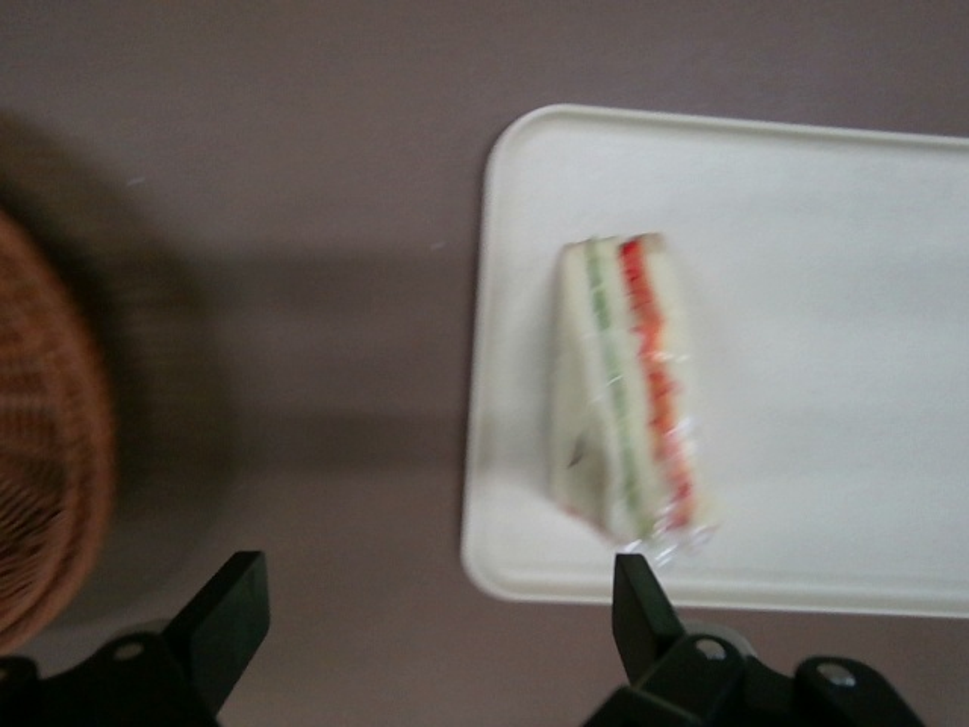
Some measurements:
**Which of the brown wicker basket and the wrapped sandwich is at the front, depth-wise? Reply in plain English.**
Closer: the wrapped sandwich

